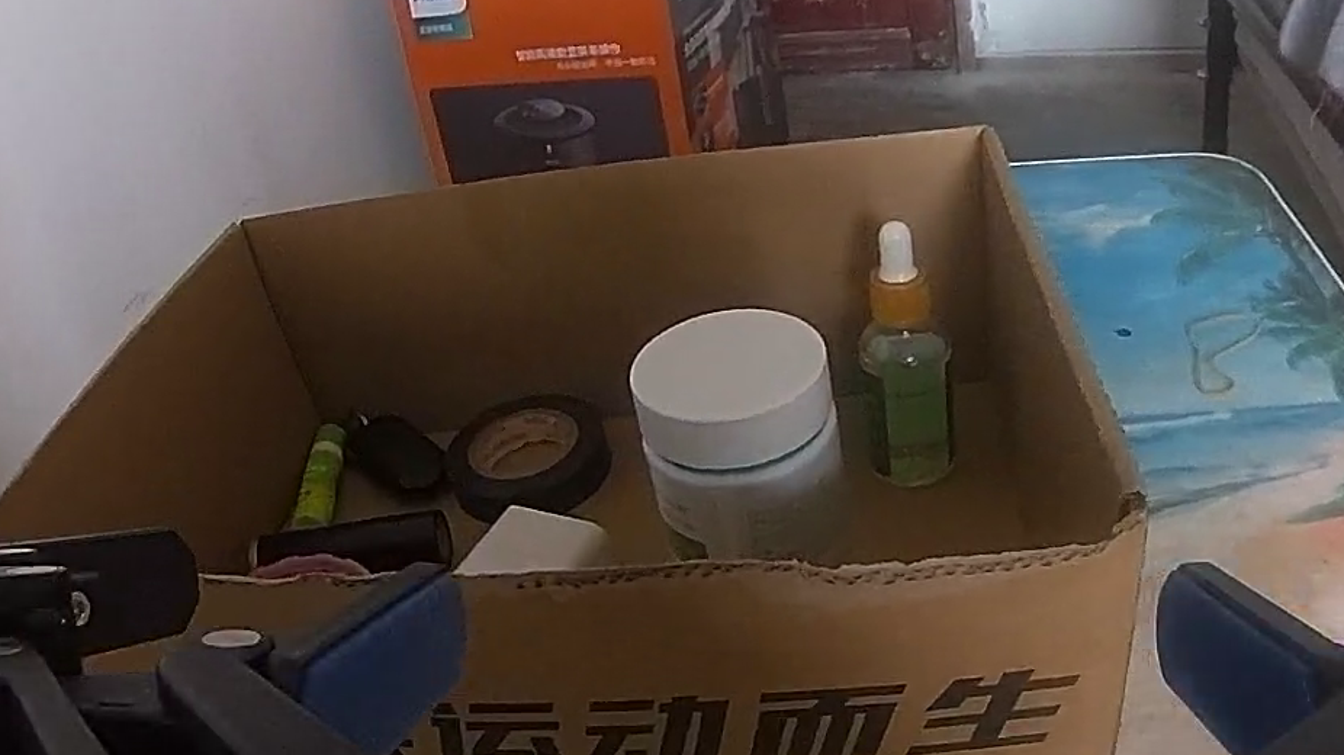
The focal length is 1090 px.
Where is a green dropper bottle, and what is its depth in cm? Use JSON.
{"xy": [903, 385], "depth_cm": 36.3}
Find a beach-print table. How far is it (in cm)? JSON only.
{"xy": [1257, 372], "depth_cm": 42.1}
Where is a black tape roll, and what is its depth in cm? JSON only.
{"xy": [533, 455], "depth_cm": 40.3}
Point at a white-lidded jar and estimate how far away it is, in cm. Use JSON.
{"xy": [733, 442], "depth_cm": 25.7}
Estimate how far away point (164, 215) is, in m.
1.04
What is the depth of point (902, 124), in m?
1.89
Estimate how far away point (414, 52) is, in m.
1.40
